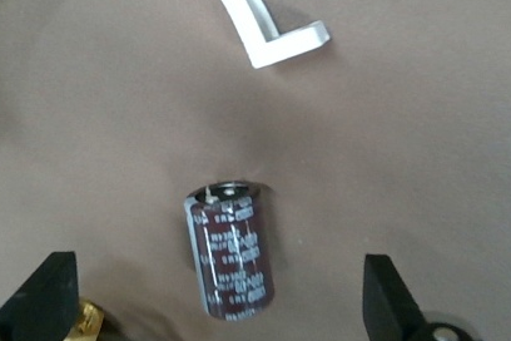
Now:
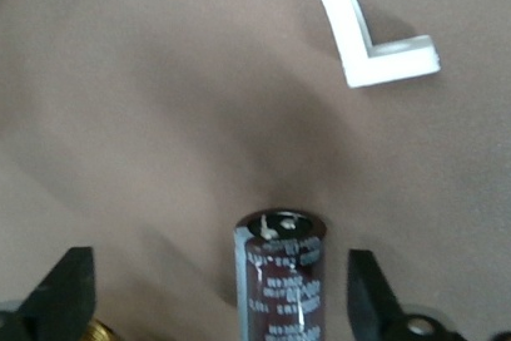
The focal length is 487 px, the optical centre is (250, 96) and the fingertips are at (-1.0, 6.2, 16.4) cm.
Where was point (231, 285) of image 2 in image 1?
[190, 250]
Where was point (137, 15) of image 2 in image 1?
[90, 34]
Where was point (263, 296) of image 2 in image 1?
[210, 250]
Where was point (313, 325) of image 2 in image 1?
[256, 271]
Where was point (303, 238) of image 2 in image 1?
[237, 198]
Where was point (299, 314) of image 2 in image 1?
[241, 262]
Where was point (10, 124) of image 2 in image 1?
out of view
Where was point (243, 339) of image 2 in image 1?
[202, 292]
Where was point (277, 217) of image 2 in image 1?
[221, 188]
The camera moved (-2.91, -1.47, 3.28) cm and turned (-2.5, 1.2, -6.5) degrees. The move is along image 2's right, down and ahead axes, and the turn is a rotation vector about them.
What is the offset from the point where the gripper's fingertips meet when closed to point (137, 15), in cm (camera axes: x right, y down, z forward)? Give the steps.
In image 1: (90, 34)
Lens distortion: small
Without the rotation = (90, 34) rotated by (2.5, -1.2, 6.5) degrees = (87, -7)
Shift in x = 87 - 137 = -50 px
Pixels from centre = 87 - 250 = -163 px
Depth = (focal length × move right - pixels from centre × move ahead) / shift = (487 × (-2.91) - (-163) × 3.28) / (-50) = (-1417.17 - (-534.64)) / (-50) = -882.53 / (-50) = 17.7 cm
Right of the camera = (x - centre x) × depth / focal length = (137 - 250) × 17.7 / 487 = -4.1 cm
Down from the camera = (y - centre y) × depth / focal length = (15 - 96) × 17.7 / 487 = -2.9 cm
Offset = (right, down, depth) - fingertips = (-4.1, -2.9, 17.7) - (-1.0, 6.2, 16.4) = (-3.1, -9.1, 1.3) cm
Between the fingers? no
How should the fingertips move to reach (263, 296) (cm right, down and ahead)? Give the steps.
In image 1: (210, 250)
Lens distortion: small
Without the rotation = (210, 250) rotated by (2.5, -1.2, 6.5) degrees = (184, 221)
Shift in x = 184 - 263 = -79 px
Pixels from centre = 184 - 250 = -66 px
Depth = (focal length × move right - pixels from centre × move ahead) / shift = (487 × (-2.91) - (-66) × 3.28) / (-79) = (-1417.17 - (-216.48)) / (-79) = -1200.69 / (-79) = 15.2 cm
Right of the camera = (x - centre x) × depth / focal length = (263 - 250) × 15.2 / 487 = 0.4 cm
Down from the camera = (y - centre y) × depth / focal length = (296 - 96) × 15.2 / 487 = 6.2 cm
Offset = (right, down, depth) - fingertips = (0.4, 6.2, 15.2) - (-1.0, 6.2, 16.4) = (1.4, 0.0, -1.2) cm
Between the fingers? yes
